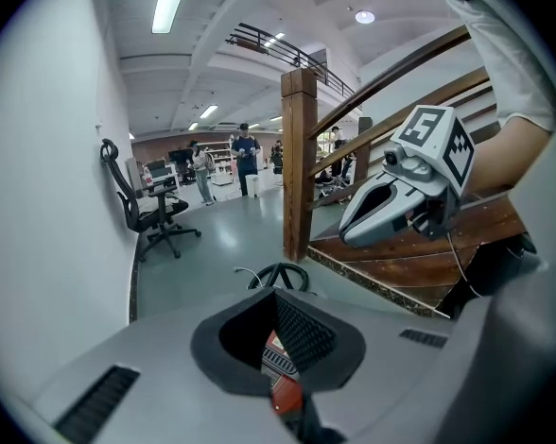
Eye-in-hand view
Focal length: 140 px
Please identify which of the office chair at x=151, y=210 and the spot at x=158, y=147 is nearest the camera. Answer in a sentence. Comparing the office chair at x=151, y=210 with the spot at x=158, y=147, the nearer to the camera is the office chair at x=151, y=210.
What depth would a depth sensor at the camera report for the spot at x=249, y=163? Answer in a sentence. From where the picture was taken, the spot at x=249, y=163 is about 2.69 m away.
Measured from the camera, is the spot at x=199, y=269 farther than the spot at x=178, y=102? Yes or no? no
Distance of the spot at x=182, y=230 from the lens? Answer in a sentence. The spot at x=182, y=230 appears at a camera distance of 1.38 m.
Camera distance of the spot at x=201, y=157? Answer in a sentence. From where the picture was taken, the spot at x=201, y=157 is about 2.86 m away.
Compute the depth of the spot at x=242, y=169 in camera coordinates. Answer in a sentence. The camera's distance to the spot at x=242, y=169 comes out to 2.72 m.
